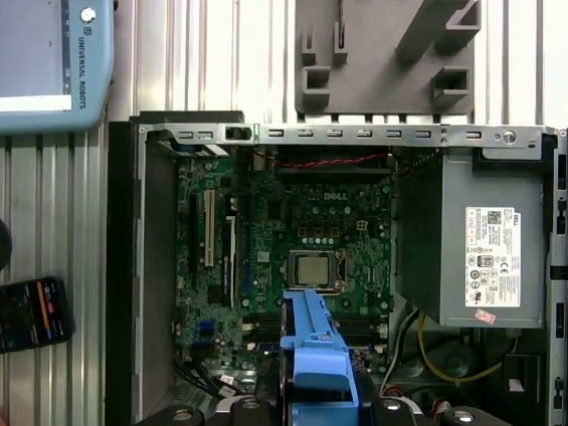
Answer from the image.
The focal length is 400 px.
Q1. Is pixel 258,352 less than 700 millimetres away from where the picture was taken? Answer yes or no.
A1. Yes.

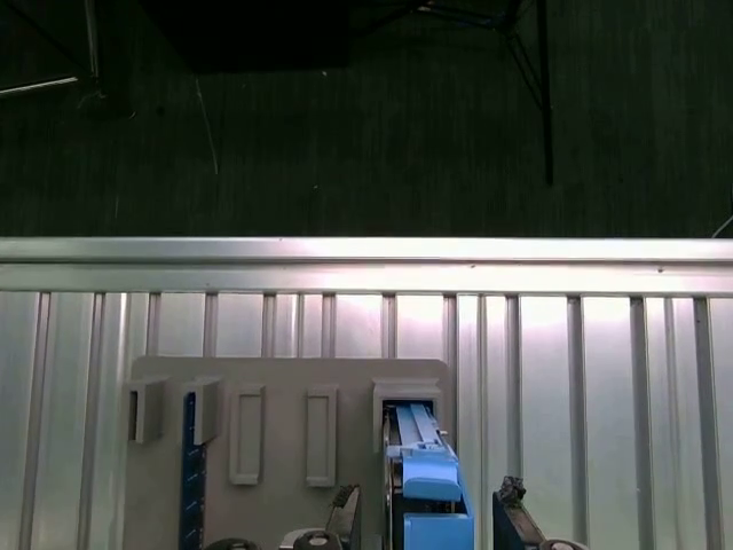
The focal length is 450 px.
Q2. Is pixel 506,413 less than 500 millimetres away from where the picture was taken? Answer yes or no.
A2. Yes.

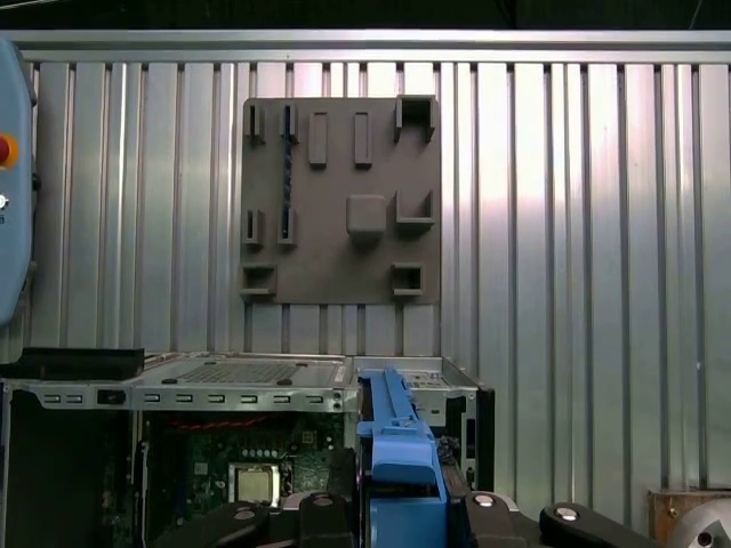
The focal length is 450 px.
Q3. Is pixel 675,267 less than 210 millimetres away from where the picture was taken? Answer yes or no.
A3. No.

